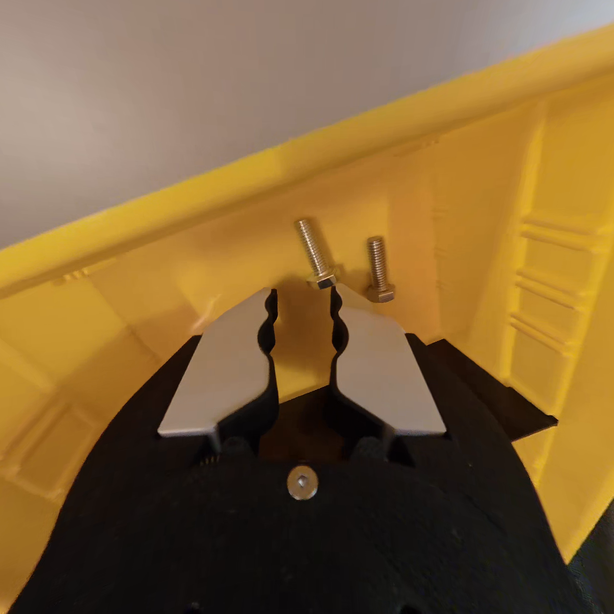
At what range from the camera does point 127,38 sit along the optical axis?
9.9 cm

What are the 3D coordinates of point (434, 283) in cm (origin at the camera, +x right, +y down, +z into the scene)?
(8.2, -1.5, 16.7)

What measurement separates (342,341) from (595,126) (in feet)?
0.313

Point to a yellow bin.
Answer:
(232, 212)

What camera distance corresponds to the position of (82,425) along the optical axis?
0.106 meters

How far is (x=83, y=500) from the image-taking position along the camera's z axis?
0.167 feet

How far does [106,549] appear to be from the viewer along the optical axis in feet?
0.138

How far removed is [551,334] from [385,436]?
98mm

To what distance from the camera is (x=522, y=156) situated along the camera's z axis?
9.1cm

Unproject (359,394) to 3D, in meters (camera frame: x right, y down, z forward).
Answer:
(0.015, 0.024, 0.072)

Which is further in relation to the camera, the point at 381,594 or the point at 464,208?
the point at 464,208

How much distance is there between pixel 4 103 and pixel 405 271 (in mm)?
198

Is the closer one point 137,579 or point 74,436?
point 137,579

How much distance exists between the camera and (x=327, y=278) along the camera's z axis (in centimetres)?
14.2

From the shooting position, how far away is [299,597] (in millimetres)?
38

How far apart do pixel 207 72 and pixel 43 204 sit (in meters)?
0.096

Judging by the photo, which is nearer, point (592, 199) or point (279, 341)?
point (592, 199)

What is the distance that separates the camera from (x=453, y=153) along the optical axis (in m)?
0.119
